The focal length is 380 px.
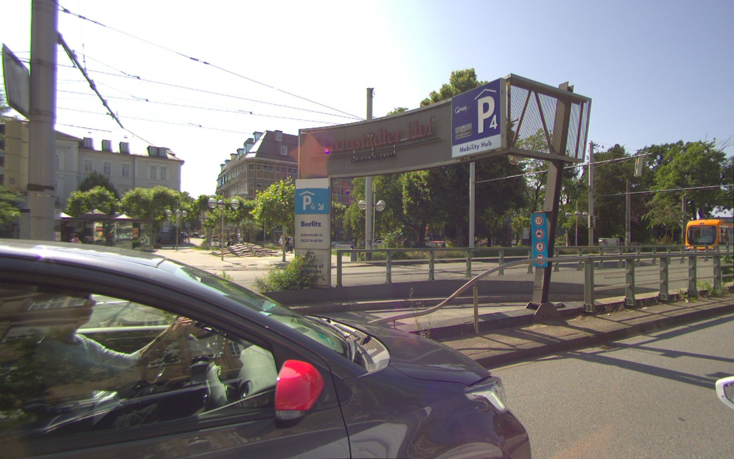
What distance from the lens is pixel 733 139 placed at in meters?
53.5

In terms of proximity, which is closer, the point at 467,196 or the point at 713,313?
the point at 713,313

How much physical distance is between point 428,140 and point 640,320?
16.4 feet

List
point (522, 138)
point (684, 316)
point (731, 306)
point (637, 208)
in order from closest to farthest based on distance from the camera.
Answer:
point (522, 138), point (684, 316), point (731, 306), point (637, 208)

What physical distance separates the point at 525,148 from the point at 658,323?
4061 mm

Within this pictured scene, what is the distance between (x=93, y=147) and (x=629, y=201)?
243 ft

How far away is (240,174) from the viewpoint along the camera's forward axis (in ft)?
247

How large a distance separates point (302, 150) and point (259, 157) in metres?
67.2

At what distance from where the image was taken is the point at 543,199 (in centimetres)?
680

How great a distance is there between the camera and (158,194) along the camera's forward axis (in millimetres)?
43331

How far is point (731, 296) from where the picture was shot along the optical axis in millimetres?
9270

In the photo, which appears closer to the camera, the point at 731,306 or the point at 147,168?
the point at 731,306

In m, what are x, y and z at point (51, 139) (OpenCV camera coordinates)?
(-5.53, -1.56, 6.55)

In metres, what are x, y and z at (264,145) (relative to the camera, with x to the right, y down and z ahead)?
(-20.58, -16.18, 73.47)

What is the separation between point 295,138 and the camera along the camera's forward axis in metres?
9.32

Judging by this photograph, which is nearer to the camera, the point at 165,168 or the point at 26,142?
the point at 26,142

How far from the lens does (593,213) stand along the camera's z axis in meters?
42.1

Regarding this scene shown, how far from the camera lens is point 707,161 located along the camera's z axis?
174 ft

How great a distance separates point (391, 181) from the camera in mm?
47757

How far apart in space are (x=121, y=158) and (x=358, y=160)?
6633cm

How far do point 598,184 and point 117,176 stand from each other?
2727 inches

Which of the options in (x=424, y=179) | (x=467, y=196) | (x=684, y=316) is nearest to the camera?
(x=684, y=316)

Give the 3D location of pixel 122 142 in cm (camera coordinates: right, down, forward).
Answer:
(-4013, -1400, 6096)
